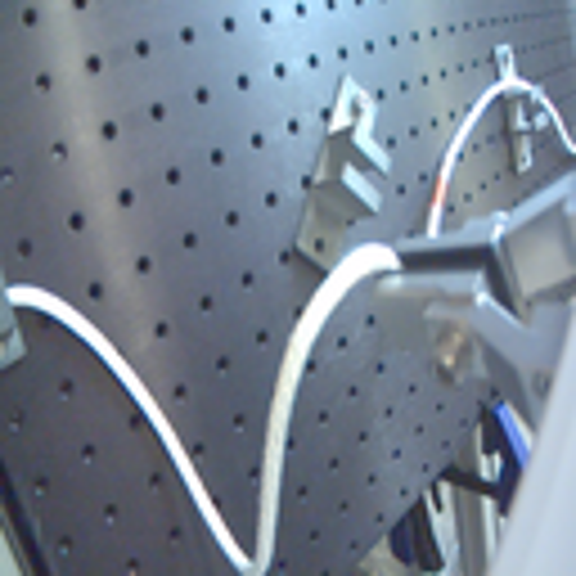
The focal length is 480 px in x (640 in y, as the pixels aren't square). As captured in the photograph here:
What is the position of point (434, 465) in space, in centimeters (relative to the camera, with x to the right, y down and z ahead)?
(10.5, 9.7, 33.0)

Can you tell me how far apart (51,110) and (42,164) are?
1.8cm

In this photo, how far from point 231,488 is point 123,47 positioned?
0.565 ft

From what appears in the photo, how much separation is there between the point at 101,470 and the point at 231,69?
6.32 inches

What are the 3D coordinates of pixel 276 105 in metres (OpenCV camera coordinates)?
(-0.008, -0.075, 0.248)

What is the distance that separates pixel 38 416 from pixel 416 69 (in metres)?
0.284

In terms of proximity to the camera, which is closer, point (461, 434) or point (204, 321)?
point (204, 321)

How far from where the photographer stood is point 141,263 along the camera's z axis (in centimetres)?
21.8

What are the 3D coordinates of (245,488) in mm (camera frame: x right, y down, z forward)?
(-25, 78, 240)

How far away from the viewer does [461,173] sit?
0.343 metres

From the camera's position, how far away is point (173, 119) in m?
0.215

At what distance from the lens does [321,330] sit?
26.8 cm

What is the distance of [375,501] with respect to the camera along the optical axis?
0.295 meters

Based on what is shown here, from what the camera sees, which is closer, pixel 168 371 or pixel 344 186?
pixel 168 371

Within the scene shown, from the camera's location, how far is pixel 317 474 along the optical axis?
267 millimetres

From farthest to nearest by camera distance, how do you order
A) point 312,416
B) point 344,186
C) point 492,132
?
1. point 492,132
2. point 312,416
3. point 344,186

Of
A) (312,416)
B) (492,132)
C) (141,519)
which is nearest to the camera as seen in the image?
(141,519)

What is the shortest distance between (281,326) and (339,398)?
0.175 feet

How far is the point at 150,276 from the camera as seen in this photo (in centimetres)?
21.1

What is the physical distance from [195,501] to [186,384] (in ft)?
0.140

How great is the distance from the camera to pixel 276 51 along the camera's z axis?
24.7 cm

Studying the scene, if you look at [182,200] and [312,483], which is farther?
[312,483]

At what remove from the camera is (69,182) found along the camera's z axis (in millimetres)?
188
